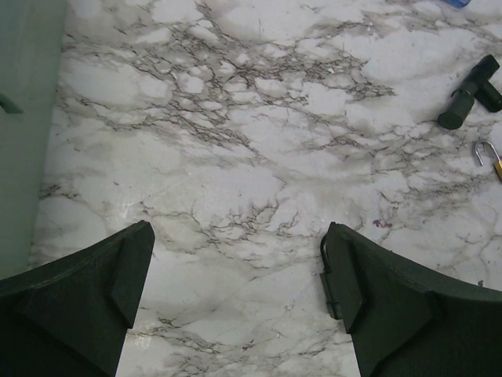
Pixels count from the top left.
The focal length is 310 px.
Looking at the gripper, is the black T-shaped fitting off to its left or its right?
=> right
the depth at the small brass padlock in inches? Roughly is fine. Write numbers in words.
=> sixteen inches
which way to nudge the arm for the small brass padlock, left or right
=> right
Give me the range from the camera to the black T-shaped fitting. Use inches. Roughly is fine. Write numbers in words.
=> fifteen inches
